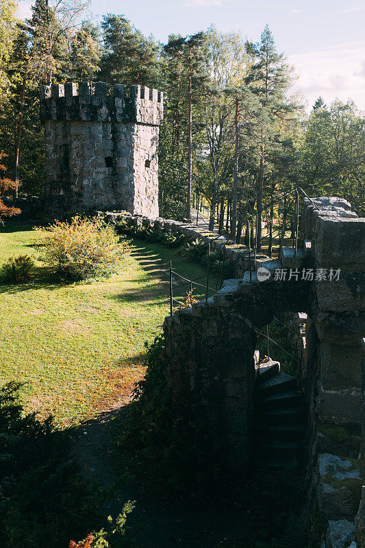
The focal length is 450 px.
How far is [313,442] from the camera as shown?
563 centimetres

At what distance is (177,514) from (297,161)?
23.3 metres

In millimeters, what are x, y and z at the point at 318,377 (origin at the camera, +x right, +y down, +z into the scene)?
(1737, 1329, 5734)

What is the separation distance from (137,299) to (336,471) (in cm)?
814

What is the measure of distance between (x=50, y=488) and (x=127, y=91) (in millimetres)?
29246

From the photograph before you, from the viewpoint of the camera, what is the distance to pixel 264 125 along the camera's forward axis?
22828 mm

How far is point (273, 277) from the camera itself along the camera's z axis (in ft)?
20.0

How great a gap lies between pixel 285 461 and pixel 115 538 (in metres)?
2.76

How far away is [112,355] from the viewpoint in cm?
936

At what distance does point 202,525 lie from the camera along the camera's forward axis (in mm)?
5516

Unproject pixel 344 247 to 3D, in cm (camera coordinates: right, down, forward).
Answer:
(186, -30, 513)

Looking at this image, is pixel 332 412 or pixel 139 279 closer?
pixel 332 412

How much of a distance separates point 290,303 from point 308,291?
0.29 meters

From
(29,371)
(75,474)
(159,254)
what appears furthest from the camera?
(159,254)

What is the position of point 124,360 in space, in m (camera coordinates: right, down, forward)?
(-1.18, 1.78, 9.21)

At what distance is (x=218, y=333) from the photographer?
629cm

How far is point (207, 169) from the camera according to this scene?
36.3m

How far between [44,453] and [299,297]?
3772 millimetres

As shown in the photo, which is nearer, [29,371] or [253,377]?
[253,377]

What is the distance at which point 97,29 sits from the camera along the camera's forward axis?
37344 millimetres

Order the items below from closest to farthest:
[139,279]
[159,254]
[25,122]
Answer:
[139,279] < [159,254] < [25,122]

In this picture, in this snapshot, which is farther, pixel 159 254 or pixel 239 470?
pixel 159 254

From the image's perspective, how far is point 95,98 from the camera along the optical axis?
19.5 meters
